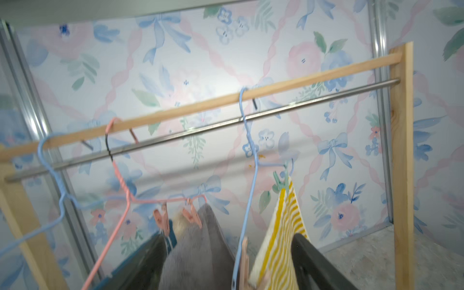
Is the peach clothespin near (192, 216) less than 400 mm away from the gripper tips or not?
yes
